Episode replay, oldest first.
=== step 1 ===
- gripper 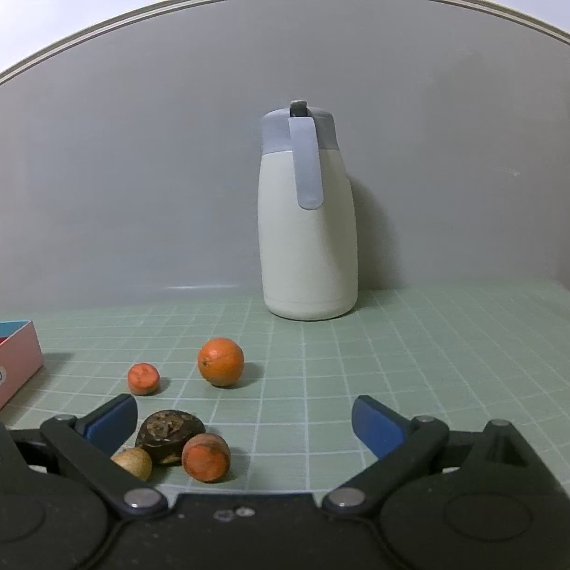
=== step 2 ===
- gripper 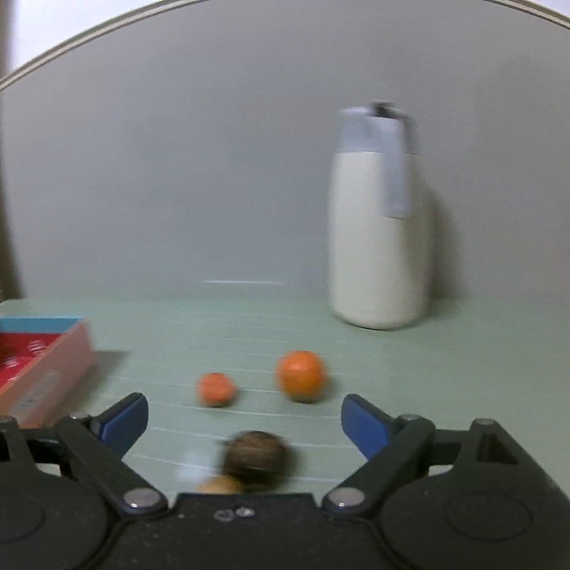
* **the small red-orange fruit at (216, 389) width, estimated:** 3.7 centimetres
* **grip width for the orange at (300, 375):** 4.5 centimetres
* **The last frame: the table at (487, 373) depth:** 28.8 centimetres
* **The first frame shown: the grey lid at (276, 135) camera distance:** 37.4 centimetres
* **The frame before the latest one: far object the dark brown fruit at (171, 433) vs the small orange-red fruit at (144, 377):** The small orange-red fruit
